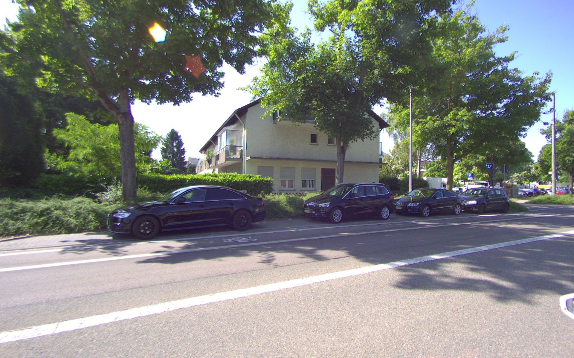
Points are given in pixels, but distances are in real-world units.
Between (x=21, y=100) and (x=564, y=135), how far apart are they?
43523 mm

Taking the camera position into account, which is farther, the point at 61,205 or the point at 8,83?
the point at 8,83

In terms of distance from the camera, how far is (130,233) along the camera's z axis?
28.4 ft

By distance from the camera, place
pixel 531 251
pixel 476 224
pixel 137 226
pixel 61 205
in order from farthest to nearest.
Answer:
1. pixel 476 224
2. pixel 61 205
3. pixel 137 226
4. pixel 531 251

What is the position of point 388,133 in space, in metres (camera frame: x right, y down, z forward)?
(11.40, -5.23, 33.68)

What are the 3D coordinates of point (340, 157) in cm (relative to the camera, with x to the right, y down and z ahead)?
(276, -123, 1584)

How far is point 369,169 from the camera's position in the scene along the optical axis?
2594 cm

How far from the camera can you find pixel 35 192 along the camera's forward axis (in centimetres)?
1213

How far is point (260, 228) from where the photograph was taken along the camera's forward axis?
32.9 feet

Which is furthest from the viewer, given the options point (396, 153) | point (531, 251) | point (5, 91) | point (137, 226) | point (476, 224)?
point (396, 153)

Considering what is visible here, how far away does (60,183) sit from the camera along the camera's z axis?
12.7m

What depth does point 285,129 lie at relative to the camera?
22895 millimetres

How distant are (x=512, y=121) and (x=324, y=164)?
497 inches

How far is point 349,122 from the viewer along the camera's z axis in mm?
14698

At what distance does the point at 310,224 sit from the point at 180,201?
4.69 m

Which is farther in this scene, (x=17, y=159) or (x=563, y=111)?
(x=563, y=111)

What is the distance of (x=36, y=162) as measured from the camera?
13207mm

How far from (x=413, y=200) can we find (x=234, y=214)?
9.61m

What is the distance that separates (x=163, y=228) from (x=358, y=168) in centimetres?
1912

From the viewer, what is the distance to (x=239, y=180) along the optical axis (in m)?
16.8

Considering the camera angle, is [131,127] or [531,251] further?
[131,127]

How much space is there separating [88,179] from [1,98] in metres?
4.16

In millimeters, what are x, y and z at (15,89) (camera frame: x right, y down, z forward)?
(-11816, -3820, 12706)
